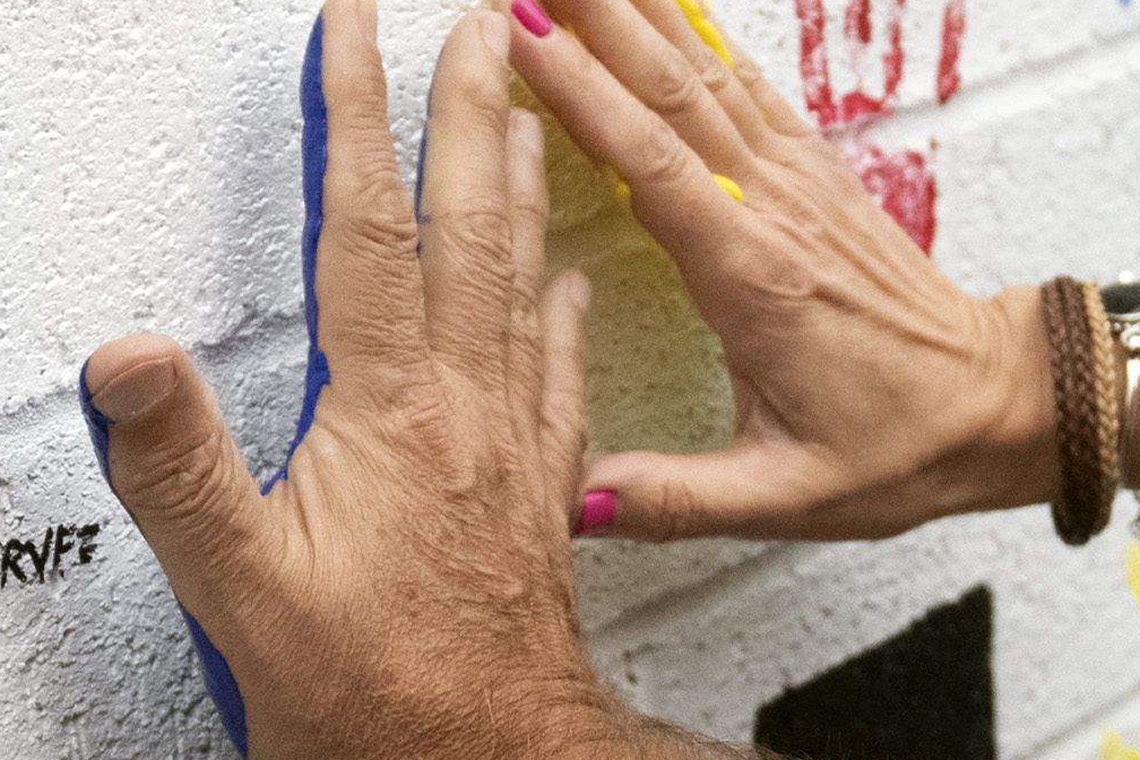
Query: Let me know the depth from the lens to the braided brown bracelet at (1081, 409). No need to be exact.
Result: 62 centimetres, roughly.
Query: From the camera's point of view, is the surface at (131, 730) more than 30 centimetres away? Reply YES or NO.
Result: YES
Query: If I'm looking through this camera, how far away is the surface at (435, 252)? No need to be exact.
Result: About 53 centimetres from the camera.
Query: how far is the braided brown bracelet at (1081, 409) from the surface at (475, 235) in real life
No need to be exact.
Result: It comes to 16 centimetres.
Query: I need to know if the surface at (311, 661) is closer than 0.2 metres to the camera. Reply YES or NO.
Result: NO
